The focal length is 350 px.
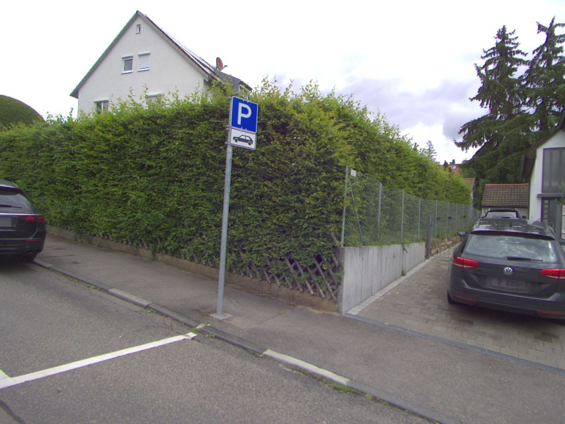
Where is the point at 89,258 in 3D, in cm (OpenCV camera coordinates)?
(-424, 98, 795)

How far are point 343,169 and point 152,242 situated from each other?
4733mm

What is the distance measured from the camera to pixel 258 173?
242 inches

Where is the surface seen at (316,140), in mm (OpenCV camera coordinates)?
(574, -1139, 5754)

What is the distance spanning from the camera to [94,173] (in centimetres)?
886

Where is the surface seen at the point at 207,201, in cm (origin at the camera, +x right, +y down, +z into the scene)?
(-146, -19, 690)

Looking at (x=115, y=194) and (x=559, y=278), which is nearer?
(x=559, y=278)

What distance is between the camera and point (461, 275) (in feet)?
17.1

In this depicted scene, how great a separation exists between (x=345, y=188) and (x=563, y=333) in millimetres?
3865

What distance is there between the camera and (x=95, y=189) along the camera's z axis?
29.0 ft

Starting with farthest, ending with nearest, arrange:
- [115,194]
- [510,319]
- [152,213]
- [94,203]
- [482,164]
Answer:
[482,164], [94,203], [115,194], [152,213], [510,319]

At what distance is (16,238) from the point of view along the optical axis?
6162 millimetres

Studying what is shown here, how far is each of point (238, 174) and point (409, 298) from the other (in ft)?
13.7

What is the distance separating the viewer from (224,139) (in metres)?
6.58

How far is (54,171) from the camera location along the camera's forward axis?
33.3ft

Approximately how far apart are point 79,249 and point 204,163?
4476 millimetres

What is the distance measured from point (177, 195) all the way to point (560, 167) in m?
20.1

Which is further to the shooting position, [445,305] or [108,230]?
[108,230]

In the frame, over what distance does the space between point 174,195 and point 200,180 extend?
0.80 meters

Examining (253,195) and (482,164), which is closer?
(253,195)

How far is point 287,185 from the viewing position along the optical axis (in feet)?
19.2

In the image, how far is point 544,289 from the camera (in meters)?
4.48

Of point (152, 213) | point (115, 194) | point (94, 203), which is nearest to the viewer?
point (152, 213)
